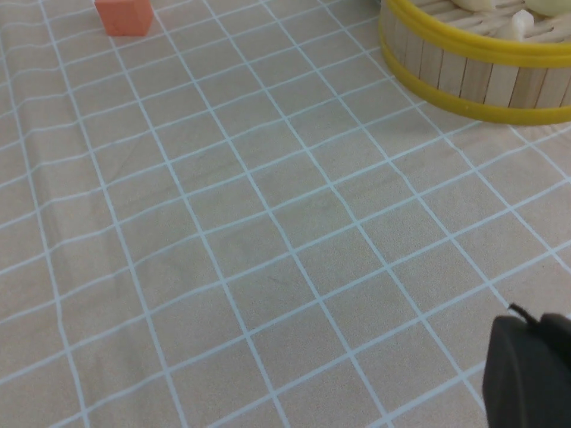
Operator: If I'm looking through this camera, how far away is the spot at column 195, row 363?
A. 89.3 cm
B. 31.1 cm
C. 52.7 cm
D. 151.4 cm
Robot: B
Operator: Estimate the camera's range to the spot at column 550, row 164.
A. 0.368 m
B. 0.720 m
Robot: A
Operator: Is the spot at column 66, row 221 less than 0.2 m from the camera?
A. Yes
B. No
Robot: B
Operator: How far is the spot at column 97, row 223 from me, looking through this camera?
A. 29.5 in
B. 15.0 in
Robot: B
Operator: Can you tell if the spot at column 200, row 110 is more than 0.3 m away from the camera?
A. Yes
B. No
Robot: A
